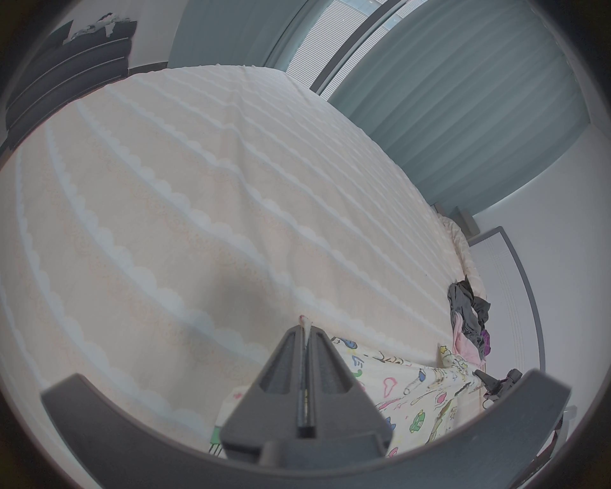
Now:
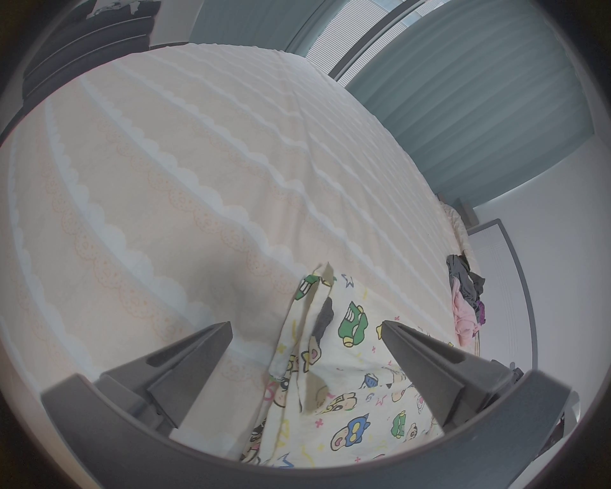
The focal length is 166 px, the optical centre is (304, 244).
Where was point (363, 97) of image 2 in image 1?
[349, 109]
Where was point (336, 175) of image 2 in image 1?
[282, 255]
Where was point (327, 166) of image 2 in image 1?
[268, 241]
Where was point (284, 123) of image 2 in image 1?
[206, 181]
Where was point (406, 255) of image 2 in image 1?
[391, 332]
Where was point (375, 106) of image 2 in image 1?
[362, 117]
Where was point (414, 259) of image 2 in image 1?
[404, 328]
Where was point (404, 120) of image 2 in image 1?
[394, 129]
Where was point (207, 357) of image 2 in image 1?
on the gripper
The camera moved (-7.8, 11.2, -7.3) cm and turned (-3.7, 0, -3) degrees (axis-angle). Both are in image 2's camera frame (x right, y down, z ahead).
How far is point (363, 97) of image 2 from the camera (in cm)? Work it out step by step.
Match in image 1: (349, 109)
Lens distortion: too large to triangulate
Estimated depth ≈ 97.5 cm
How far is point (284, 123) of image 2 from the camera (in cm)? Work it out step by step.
Match in image 1: (206, 181)
Lens distortion: too large to triangulate
Estimated depth ≈ 23.8 cm
